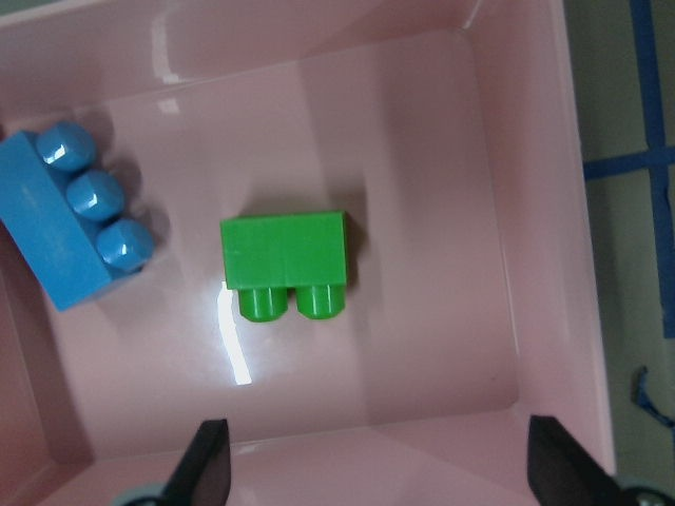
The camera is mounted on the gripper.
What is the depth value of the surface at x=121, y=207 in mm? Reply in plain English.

Roughly 276 millimetres from the viewpoint.

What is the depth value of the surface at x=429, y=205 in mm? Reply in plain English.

Roughly 277 millimetres from the viewpoint.

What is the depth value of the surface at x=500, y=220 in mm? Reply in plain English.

Roughly 272 millimetres from the viewpoint.

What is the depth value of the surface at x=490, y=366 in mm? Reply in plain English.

Roughly 287 millimetres from the viewpoint.

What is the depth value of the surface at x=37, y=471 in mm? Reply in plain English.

Roughly 304 millimetres from the viewpoint.

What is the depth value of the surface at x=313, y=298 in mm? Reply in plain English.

Roughly 259 millimetres from the viewpoint.

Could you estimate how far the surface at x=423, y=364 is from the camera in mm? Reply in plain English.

About 290 millimetres from the camera.

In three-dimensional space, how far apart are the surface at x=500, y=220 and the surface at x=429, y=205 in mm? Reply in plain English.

Estimated: 40 millimetres.

